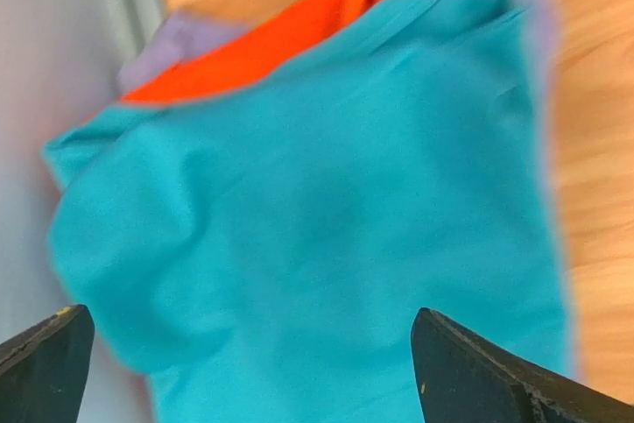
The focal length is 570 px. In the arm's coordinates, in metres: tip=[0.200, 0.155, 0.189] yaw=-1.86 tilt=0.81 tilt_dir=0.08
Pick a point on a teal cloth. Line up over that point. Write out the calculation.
Teal cloth: at (315, 203)
Going straight down, the gripper lands at: (355, 262)
Gap right in the image ≈ -0.019 m
Gap up in the image ≈ 0.028 m
Image right, in the arm's axes = (cos(yaw), sin(yaw)) = (cos(-1.86), sin(-1.86)) = (-0.285, -0.958)
Image up, in the arm's axes = (-sin(yaw), cos(yaw)) = (0.958, -0.285)
Move = gap right × image right + gap up × image up = -0.019 × (-0.285, -0.958) + 0.028 × (0.958, -0.285) = (0.032, 0.010) m
New position = tip + move = (0.200, 0.155) + (0.032, 0.010) = (0.232, 0.165) m
Length of the move = √(0.032² + 0.010²) = 0.034 m
Lined up to begin with (within 0.02 m)? 0.034 ≥ 0.02, so no
